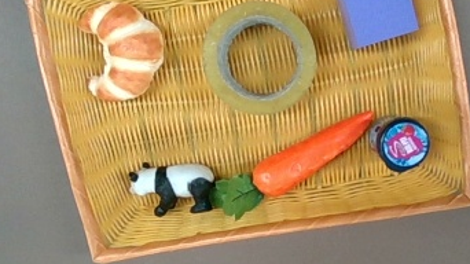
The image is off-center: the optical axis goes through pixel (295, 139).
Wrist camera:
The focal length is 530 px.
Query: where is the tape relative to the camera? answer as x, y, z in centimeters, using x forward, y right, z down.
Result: (51.6, -3.8, -12.2)
